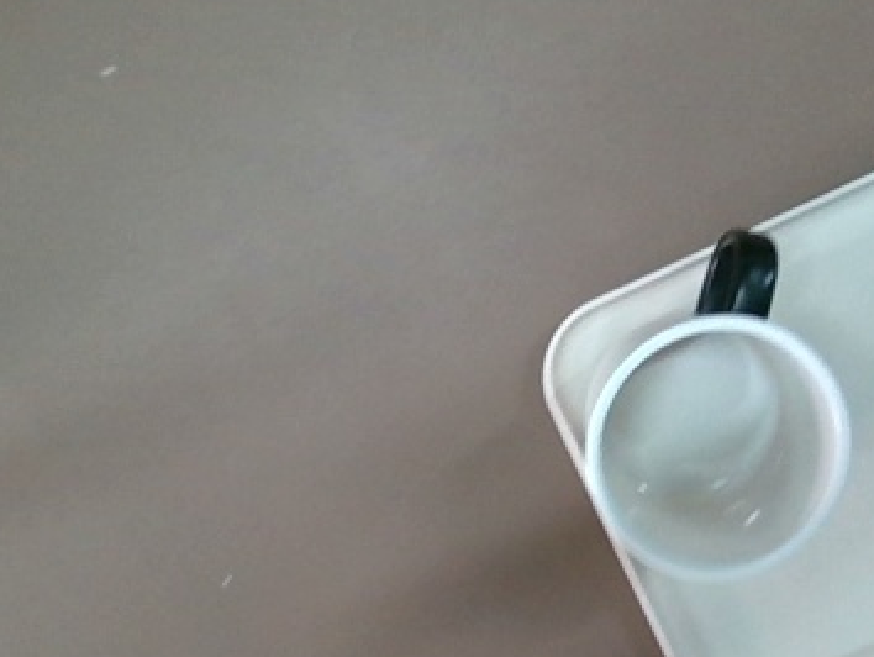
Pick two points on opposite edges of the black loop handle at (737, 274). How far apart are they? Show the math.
True size ≈ 2.8 cm
Edge pixels: (707, 268), (775, 282)
Size in pixels = √((775 − 707)² + (282 − 268)²) = 69 px
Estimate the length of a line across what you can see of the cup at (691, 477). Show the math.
True size ≈ 10.1 cm
Edge pixels: (630, 554), (803, 341)
Size in pixels = √((803 − 630)² + (554 − 341)²) = 274 px
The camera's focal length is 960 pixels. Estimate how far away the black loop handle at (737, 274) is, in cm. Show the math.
Depth = focal length × true size / size in pixels = 960 × 2.8 / 69 = 39.0 cm
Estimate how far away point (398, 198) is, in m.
0.41
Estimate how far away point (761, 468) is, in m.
0.43
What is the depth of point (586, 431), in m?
0.43
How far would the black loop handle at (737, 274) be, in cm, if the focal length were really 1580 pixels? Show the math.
Depth = focal length × true size / size in pixels = 1580 × 2.8 / 69 = 64.1 cm
